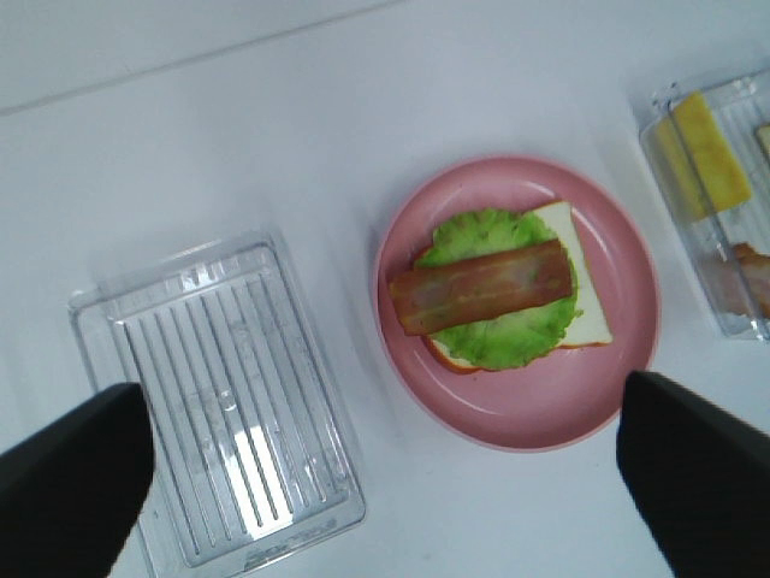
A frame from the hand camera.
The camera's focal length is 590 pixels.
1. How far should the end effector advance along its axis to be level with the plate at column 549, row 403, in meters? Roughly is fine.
0.27 meters from the fingertips.
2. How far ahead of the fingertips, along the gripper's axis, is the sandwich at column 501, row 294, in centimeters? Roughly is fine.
28 centimeters in the pointing direction.
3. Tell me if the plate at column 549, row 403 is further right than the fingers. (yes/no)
yes
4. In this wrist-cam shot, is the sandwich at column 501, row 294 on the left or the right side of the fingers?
right
